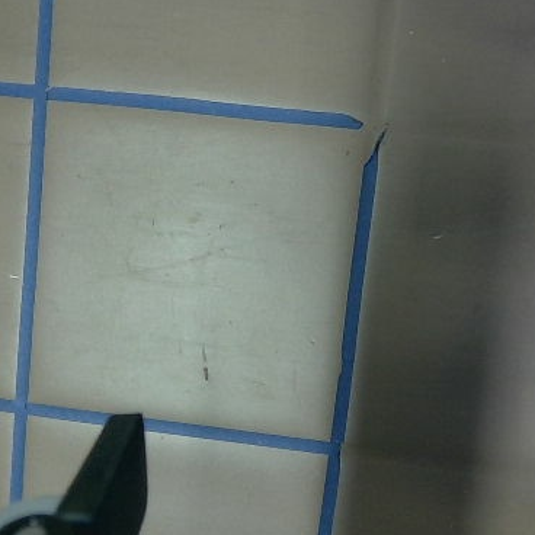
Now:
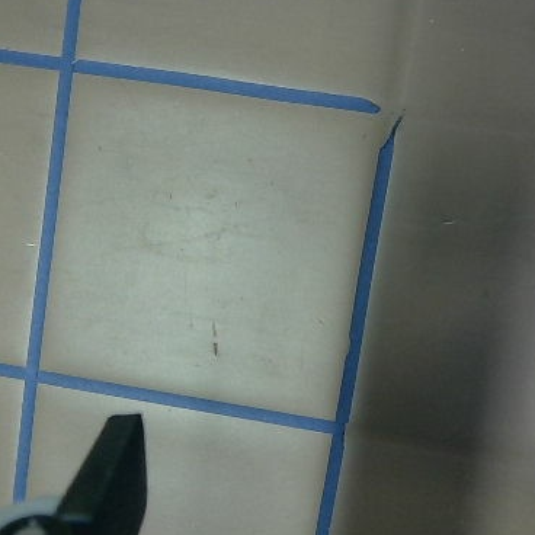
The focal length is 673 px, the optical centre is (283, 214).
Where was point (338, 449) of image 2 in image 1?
[334, 470]
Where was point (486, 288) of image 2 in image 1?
[477, 302]
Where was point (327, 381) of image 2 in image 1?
[321, 402]
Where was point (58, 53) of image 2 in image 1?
[32, 80]
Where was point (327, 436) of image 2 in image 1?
[323, 457]
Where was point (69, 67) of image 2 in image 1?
[43, 95]
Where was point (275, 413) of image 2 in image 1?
[269, 436]
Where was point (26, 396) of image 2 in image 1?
[16, 429]
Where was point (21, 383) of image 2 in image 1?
[10, 416]
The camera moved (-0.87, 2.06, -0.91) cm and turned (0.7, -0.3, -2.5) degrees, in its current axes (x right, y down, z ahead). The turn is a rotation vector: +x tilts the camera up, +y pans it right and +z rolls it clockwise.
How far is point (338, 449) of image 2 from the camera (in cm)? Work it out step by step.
Match in image 1: (334, 470)
Lens distortion: small
With the camera's turn undone = (334, 470) rotated by (-0.7, 0.3, 2.5) degrees = (326, 482)
Shift in y = 482 - 449 = 33 px
Pixels from centre = 482 - 214 = 268 px
Depth = (focal length × move down - pixels from centre × move ahead) / shift = (673 × 2.06 - 268 × (-0.91)) / 33 = (1386.38 - (-243.88)) / 33 = 1630.26 / 33 = 49.4 cm
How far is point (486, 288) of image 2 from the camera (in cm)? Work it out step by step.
Match in image 1: (477, 302)
Lens distortion: small
With the camera's turn undone = (477, 302) rotated by (-0.7, 0.3, 2.5) degrees = (477, 319)
Shift in y = 319 - 288 = 31 px
Pixels from centre = 319 - 214 = 105 px
Depth = (focal length × move down - pixels from centre × move ahead) / shift = (673 × 2.06 - 105 × (-0.91)) / 31 = (1386.38 - (-95.55)) / 31 = 1481.93 / 31 = 47.8 cm
